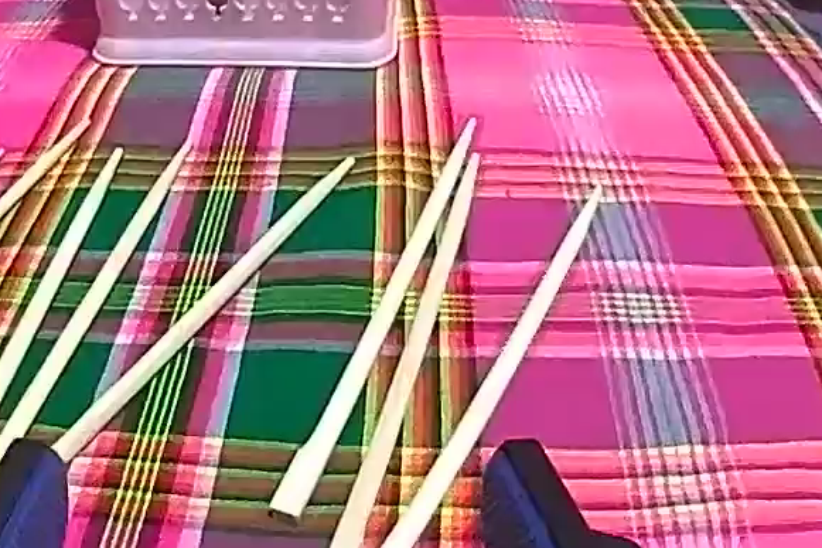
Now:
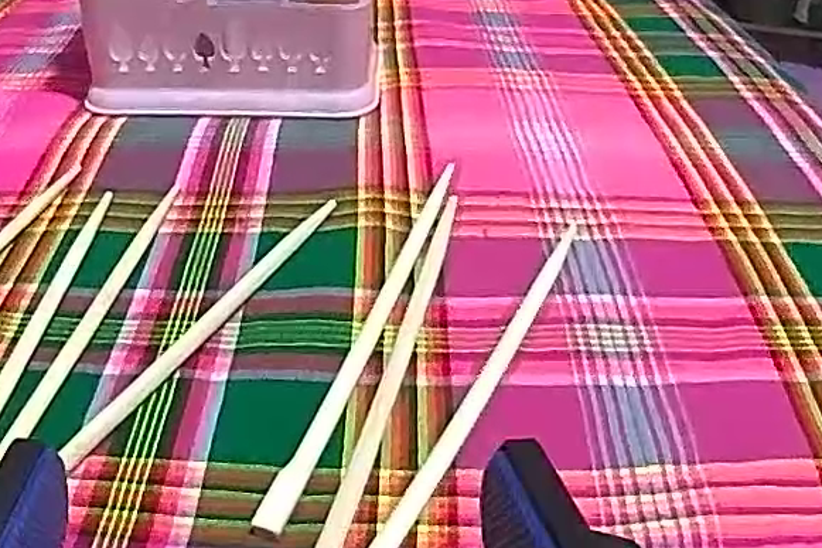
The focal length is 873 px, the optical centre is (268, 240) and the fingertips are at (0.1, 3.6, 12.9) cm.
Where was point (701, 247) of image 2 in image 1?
[729, 212]
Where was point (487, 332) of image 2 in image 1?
[512, 300]
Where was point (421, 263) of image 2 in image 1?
[443, 225]
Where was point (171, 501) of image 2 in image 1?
[187, 481]
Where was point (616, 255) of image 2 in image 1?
[642, 219]
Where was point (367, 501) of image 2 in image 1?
[389, 482]
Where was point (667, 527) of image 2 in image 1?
[695, 512]
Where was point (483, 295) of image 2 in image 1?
[507, 260]
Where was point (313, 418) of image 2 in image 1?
[332, 392]
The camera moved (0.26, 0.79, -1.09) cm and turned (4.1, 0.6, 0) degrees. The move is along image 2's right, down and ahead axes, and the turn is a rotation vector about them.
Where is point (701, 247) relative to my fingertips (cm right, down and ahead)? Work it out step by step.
Match in image 1: (729, 212)
Lens distortion: too large to triangulate
Depth: about 30.7 cm
Right of the camera: about 16.7 cm
Down from the camera: about 0.3 cm
From the fingertips = (right, down, depth) - fingertips = (16.7, 0.3, 30.7) - (0.1, 3.6, 12.9) = (16.6, -3.3, 17.8) cm
Between the fingers? no
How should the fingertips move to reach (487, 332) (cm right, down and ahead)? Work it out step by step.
Match in image 1: (512, 300)
Lens distortion: small
Corrected for the turn = (512, 300) rotated by (-4.1, -0.6, 0) degrees = (504, 363)
Parallax in y = 363 - 332 = 31 px
Pixels from centre = 363 - 240 = 123 px
Depth = (focal length * move down - pixels from centre * move ahead) / parallax = (873 * 0.79 - 123 * (-1.09)) / 31 = (689.67 - (-134.07)) / 31 = 823.74 / 31 = 26.6 cm
Right of the camera: about 6.9 cm
Down from the camera: about 2.9 cm
From the fingertips = (right, down, depth) - fingertips = (6.9, 2.9, 26.6) - (0.1, 3.6, 12.9) = (6.8, -0.7, 13.7) cm
Between the fingers? no
